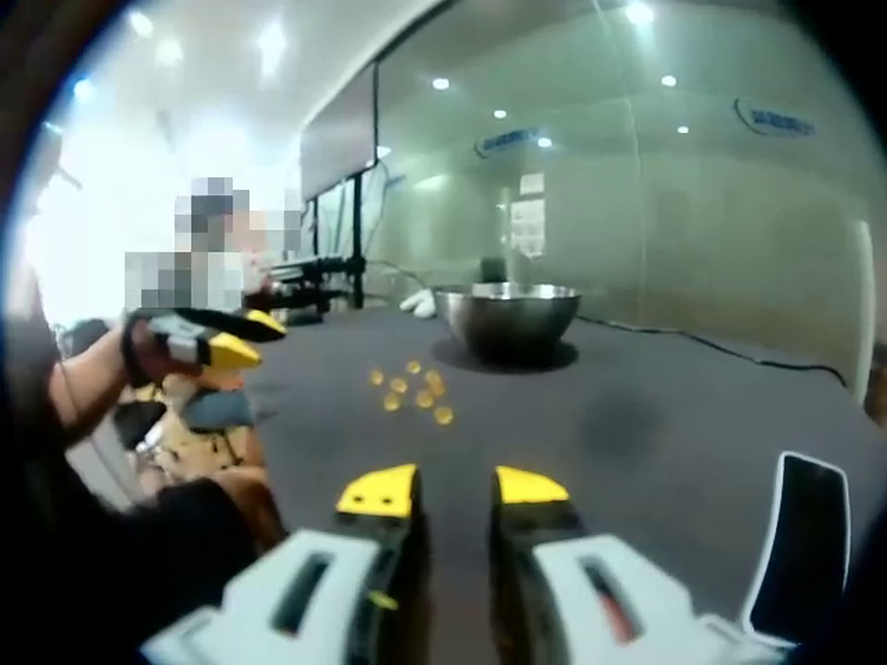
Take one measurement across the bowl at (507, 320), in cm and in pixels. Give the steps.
True size ≈ 14.9 cm
Edge pixels: (446, 323), (570, 323)
Apparent size = 570 - 446 = 124 px
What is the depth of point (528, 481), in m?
0.093
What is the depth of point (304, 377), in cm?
32.3
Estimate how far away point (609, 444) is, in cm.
18.5
